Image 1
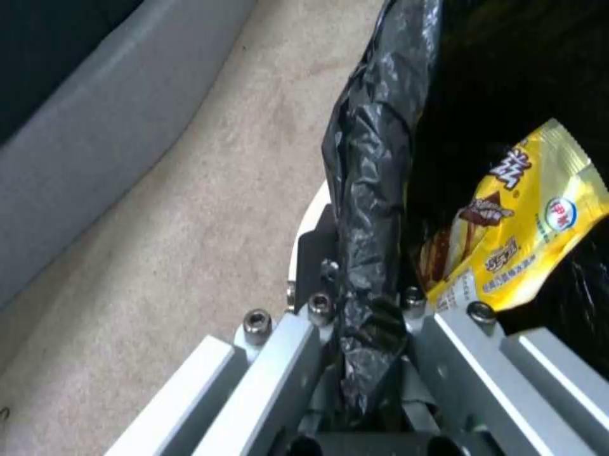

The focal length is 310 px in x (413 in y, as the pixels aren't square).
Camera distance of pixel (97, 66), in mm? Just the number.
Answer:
466
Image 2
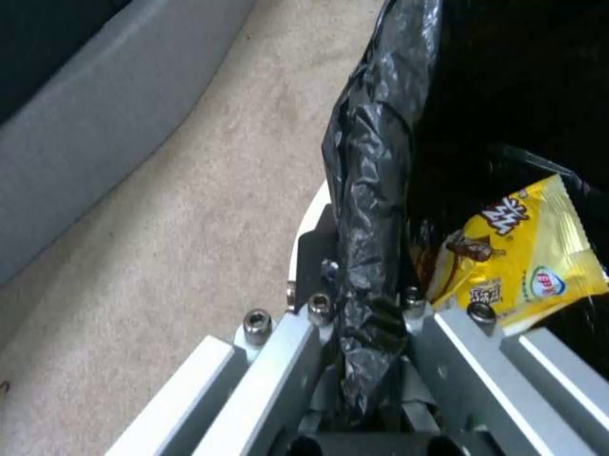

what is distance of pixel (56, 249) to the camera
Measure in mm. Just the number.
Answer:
533
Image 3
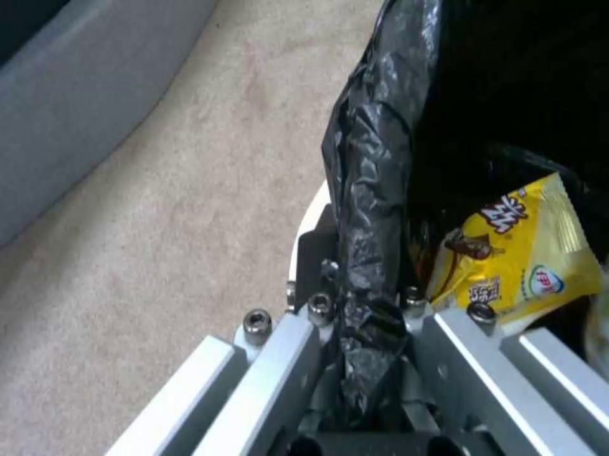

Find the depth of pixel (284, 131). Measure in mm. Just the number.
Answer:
556
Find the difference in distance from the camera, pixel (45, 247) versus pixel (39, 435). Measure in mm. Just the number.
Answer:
127
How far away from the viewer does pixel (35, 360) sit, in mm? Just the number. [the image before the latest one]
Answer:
441
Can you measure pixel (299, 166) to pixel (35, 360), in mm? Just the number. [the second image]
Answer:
451
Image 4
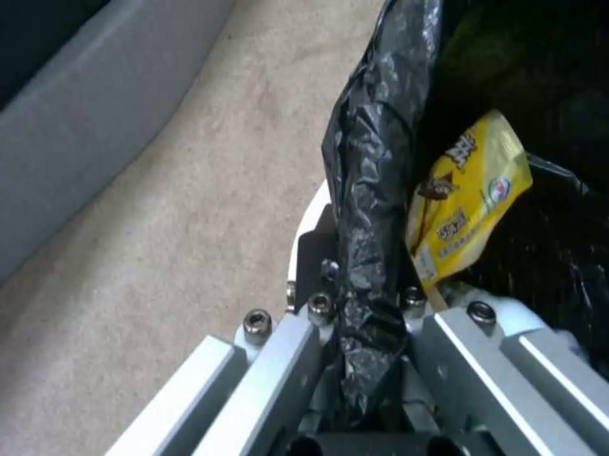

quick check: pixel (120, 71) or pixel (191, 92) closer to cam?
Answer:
pixel (120, 71)
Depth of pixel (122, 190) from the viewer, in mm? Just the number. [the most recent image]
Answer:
566
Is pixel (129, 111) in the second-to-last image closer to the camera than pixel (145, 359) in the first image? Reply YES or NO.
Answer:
NO
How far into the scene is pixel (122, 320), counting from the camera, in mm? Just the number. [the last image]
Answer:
448
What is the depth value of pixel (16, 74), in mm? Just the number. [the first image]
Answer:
394
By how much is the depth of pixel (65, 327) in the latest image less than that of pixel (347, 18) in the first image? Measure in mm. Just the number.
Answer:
274
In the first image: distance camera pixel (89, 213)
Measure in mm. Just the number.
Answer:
547
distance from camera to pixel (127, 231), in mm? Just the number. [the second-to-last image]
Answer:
499
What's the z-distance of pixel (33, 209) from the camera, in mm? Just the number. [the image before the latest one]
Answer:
523
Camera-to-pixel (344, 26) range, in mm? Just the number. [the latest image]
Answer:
686
